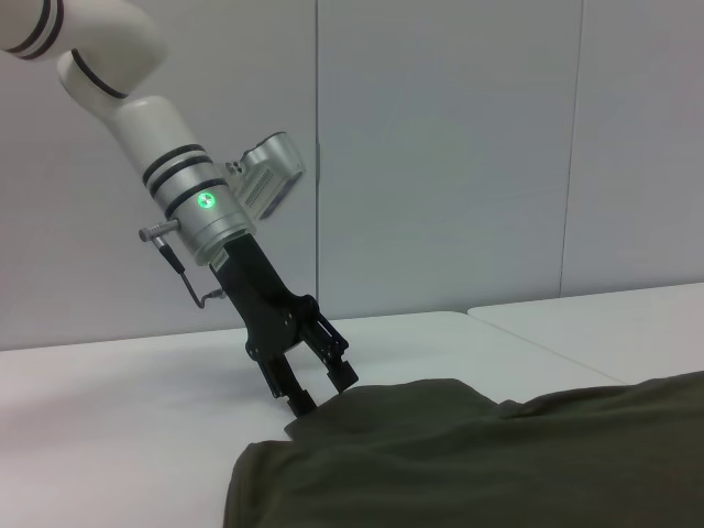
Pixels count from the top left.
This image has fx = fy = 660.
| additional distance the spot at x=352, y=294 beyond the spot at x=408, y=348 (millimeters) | 133 |
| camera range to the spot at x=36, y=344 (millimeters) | 743 |
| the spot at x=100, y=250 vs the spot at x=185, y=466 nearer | spot at x=185, y=466 |
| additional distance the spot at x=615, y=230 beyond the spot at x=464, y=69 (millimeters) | 155 |
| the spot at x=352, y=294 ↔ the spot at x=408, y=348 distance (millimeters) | 158 |
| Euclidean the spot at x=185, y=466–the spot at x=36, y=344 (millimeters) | 354 |
